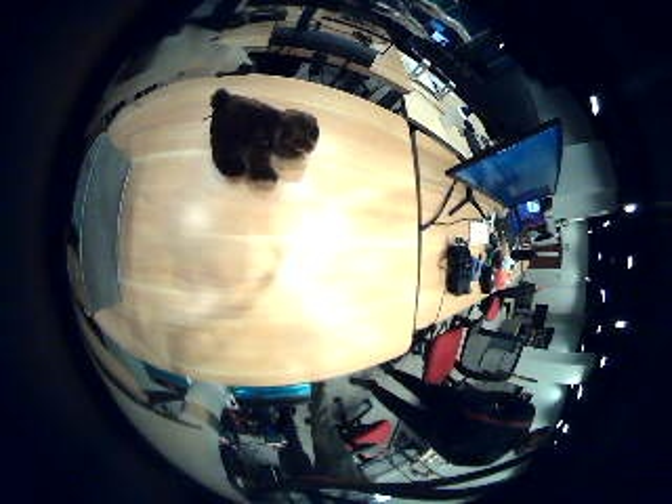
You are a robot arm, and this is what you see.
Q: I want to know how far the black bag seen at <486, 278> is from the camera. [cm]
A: I'd say 66.2 cm.
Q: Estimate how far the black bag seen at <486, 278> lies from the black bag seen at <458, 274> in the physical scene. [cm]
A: That's roughly 39.3 cm.
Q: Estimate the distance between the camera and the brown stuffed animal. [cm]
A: 18.1 cm or so.
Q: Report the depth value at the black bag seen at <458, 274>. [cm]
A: About 49.3 cm from the camera.
